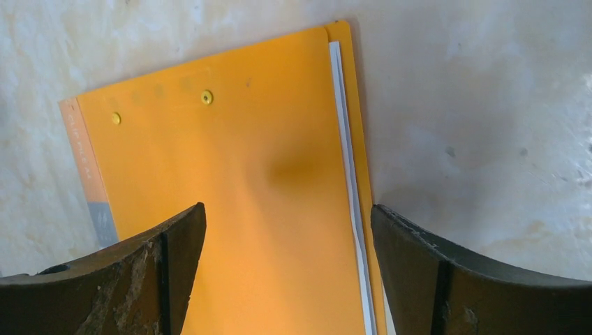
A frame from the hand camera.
lateral gap from the gripper to the folder: Left 1.4 in.
gripper approach distance the folder: 2.1 in.
